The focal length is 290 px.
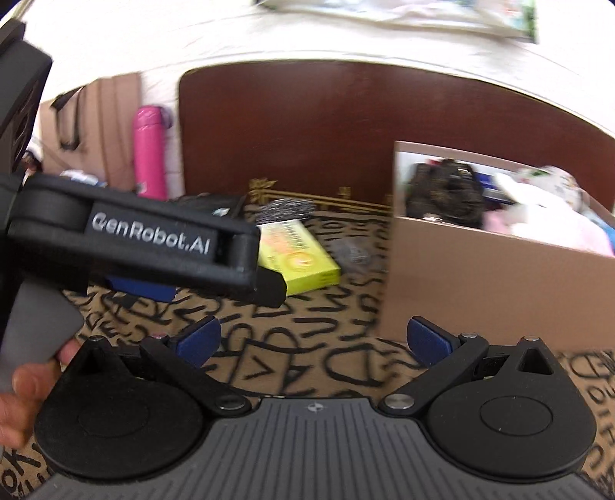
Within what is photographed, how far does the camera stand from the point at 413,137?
0.39 m

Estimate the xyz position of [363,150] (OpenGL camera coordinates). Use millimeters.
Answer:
(74, 153, -417)

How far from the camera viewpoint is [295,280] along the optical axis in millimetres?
276

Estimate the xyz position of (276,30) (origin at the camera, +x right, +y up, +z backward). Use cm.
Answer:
(-6.4, 35.9, -36.7)

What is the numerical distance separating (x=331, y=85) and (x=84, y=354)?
433 mm

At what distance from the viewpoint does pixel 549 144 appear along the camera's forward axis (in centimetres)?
32.1

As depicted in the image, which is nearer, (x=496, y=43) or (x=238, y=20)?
(x=496, y=43)

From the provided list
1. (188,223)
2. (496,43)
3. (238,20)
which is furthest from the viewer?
(238,20)

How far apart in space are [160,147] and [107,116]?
0.442 ft

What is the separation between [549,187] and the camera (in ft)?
0.81

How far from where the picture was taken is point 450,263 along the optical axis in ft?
0.59

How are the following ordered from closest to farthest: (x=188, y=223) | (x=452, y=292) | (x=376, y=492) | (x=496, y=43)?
1. (x=376, y=492)
2. (x=188, y=223)
3. (x=452, y=292)
4. (x=496, y=43)

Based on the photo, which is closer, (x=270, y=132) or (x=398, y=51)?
(x=398, y=51)

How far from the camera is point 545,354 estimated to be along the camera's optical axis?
0.07 m

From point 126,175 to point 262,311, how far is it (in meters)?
0.46

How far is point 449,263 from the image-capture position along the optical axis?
181mm

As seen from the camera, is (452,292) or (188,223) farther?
(452,292)

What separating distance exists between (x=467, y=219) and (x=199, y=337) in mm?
198

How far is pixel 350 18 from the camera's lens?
336 millimetres

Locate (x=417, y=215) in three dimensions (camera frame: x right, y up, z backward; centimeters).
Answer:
(7.4, 2.5, -19.8)

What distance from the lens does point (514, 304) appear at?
184 millimetres

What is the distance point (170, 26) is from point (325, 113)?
0.38 meters

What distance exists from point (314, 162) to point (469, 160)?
0.24 metres
